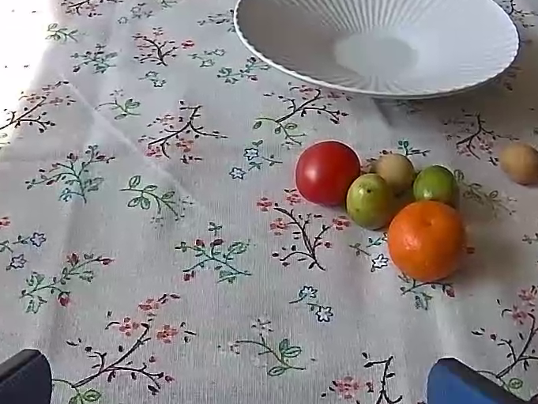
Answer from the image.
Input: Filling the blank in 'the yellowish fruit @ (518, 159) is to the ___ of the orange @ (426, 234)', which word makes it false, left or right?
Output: Left
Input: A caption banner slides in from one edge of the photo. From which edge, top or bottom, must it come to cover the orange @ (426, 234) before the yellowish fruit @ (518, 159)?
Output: Bottom
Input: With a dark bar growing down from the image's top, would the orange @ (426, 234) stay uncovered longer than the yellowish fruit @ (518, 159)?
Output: Yes
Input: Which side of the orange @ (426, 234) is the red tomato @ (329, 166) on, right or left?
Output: Left
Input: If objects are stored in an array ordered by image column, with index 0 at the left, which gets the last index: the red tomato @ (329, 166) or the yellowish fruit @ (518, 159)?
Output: The yellowish fruit
